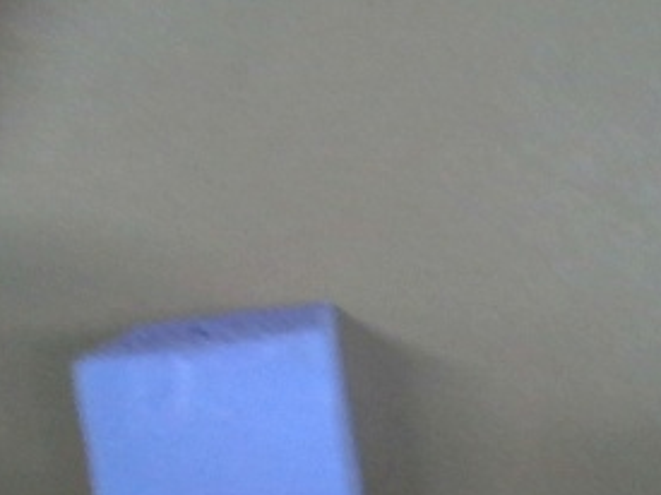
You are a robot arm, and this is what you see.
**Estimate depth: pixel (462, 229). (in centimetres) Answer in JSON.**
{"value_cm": 26.3}

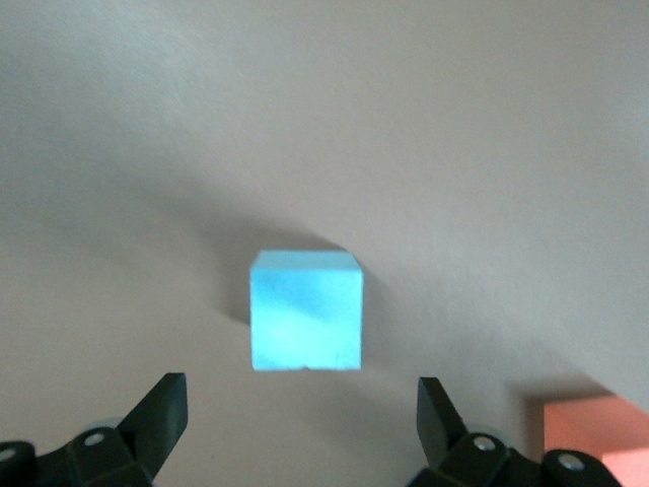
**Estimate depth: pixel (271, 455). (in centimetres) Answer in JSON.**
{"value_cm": 29.4}

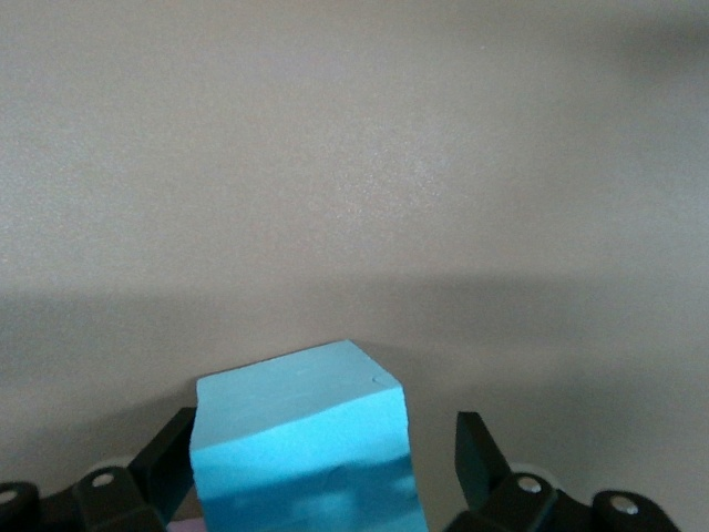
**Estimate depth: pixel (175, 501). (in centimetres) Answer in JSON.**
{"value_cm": 12.8}

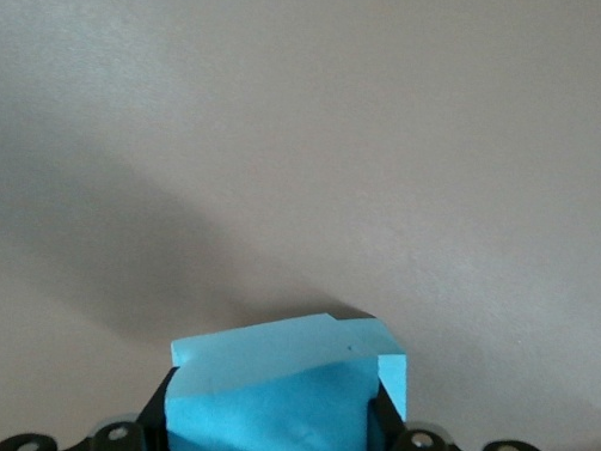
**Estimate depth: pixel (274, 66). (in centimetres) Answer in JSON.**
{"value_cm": 26.9}

